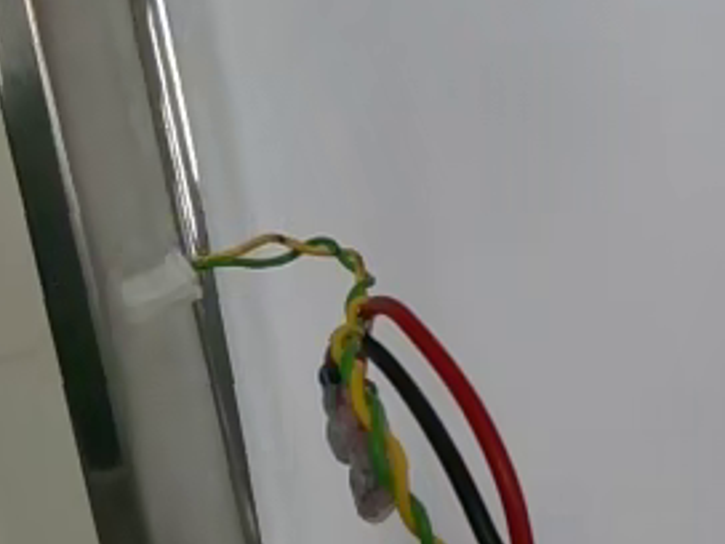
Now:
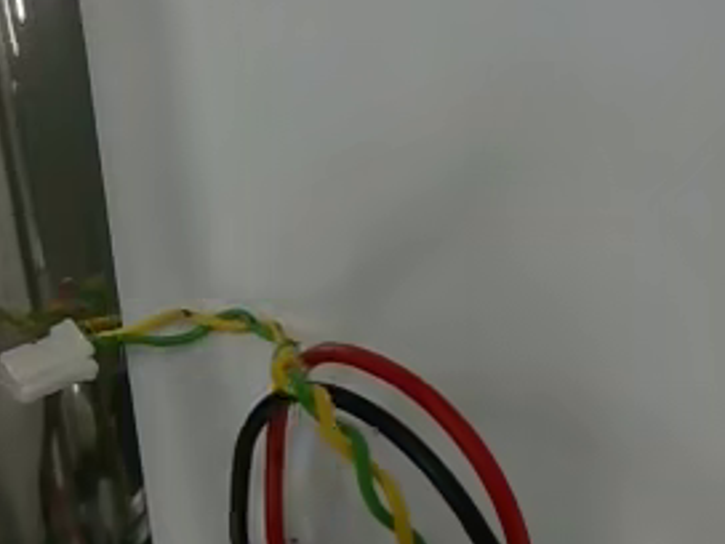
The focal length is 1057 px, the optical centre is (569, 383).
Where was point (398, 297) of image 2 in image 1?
[321, 70]
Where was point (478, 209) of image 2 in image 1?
[354, 18]
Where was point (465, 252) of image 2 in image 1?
[350, 41]
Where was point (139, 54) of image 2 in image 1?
out of view
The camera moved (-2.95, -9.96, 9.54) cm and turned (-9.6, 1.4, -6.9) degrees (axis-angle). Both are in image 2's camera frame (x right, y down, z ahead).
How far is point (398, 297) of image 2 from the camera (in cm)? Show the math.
Same point in image 1: (321, 70)
Lens distortion: small
With the camera's turn undone = (321, 70) rotated by (9.6, -1.4, 6.9) degrees = (329, -169)
Shift in y = -169 - 297 = -466 px
Pixels from centre = -169 - 383 = -552 px
Depth = (focal length * move down - pixels from centre * move ahead) / shift = (1057 * (-9.96) - (-552) * 9.54) / (-466) = (-10527.72 - (-5266.08)) / (-466) = -5261.64 / (-466) = 11.3 cm
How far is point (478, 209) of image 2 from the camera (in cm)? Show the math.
Same point in image 1: (354, 18)
Lens distortion: small
With the camera's turn undone = (354, 18) rotated by (9.6, -1.4, 6.9) degrees = (369, -224)
Shift in y = -224 - 209 = -433 px
Pixels from centre = -224 - 383 = -607 px
Depth = (focal length * move down - pixels from centre * move ahead) / shift = (1057 * (-9.96) - (-607) * 9.54) / (-433) = (-10527.72 - (-5790.78)) / (-433) = -4736.94 / (-433) = 10.9 cm
